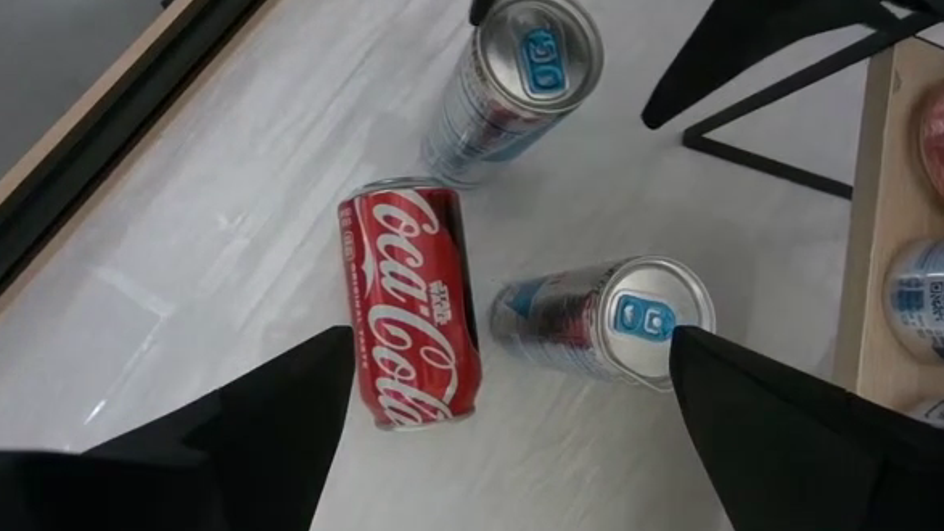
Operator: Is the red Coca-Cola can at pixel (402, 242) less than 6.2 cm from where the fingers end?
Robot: No
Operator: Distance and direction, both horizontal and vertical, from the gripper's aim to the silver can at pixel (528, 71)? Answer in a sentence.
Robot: In the plane at right angles to the fingers, the tool must move to align with the silver can at pixel (528, 71) by 1.6 cm right and 5.4 cm up.
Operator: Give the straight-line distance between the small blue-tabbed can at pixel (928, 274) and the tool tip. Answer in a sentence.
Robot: The distance from the fingertips to the small blue-tabbed can at pixel (928, 274) is 18.8 cm.
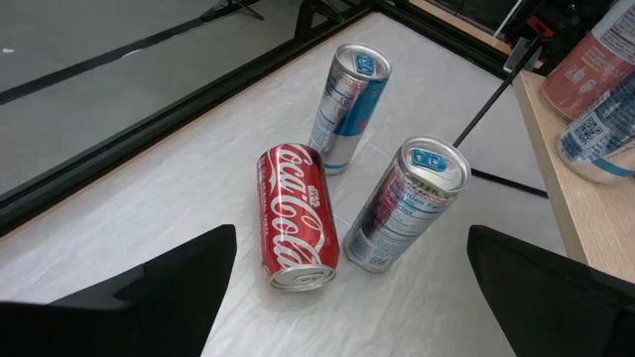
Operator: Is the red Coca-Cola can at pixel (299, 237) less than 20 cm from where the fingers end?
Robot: Yes
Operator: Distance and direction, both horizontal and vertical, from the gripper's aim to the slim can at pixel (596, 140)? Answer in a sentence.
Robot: In the plane at right angles to the fingers, the tool must move to align with the slim can at pixel (596, 140) by 17.2 cm right and 0.9 cm up.
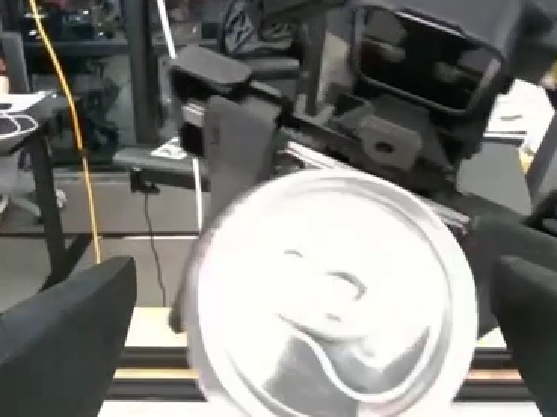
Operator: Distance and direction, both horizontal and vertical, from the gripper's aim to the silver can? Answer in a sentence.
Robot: In the plane at right angles to the fingers, the tool must move to align with the silver can by 0.4 cm right and 0.3 cm down.
